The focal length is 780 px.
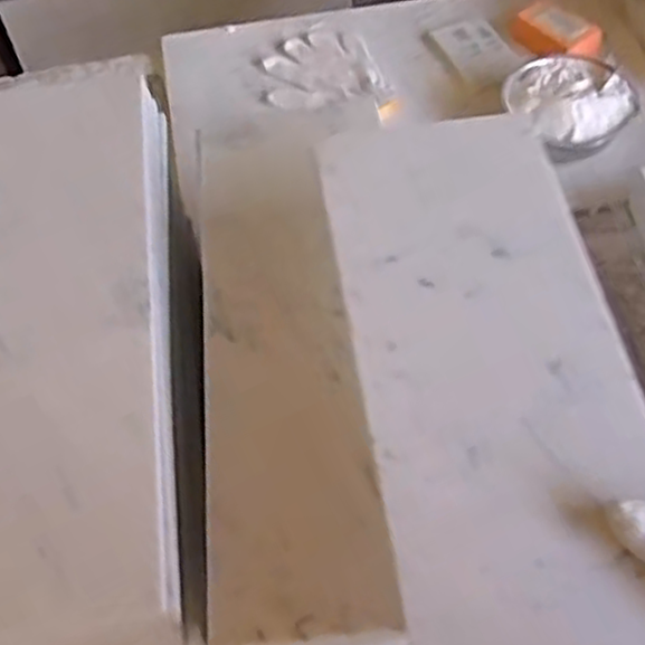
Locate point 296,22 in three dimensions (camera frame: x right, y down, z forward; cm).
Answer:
(-3.0, -38.5, 109.5)

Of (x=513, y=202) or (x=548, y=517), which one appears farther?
(x=513, y=202)

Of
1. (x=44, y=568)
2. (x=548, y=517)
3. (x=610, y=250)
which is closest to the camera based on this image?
(x=548, y=517)

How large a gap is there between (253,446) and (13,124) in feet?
1.142

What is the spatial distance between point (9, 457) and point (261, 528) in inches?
6.20

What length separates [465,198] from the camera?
0.518 metres

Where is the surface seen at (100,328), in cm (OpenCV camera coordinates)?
(-14.7, 0.6, 53.4)

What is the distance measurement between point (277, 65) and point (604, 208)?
45.2 cm

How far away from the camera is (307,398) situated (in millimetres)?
527

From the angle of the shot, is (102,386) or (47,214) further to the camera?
(47,214)

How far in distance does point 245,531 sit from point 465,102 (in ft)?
2.184

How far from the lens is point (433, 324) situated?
0.455 metres

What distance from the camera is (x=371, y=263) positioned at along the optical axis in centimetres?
48.6

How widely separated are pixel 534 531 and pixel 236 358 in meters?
0.260

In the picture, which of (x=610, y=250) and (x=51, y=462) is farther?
(x=610, y=250)

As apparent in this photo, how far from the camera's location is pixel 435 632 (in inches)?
13.49

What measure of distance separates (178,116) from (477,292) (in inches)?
25.93

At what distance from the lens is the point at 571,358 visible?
1.426 ft

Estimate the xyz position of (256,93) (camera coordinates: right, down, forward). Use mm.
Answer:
(-79, -276, 1021)

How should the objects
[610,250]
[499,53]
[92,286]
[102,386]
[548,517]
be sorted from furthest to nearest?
1. [499,53]
2. [610,250]
3. [92,286]
4. [102,386]
5. [548,517]

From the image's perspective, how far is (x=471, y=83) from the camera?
988mm

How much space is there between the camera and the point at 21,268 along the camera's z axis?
1.899ft

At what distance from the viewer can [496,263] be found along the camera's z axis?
0.480 meters
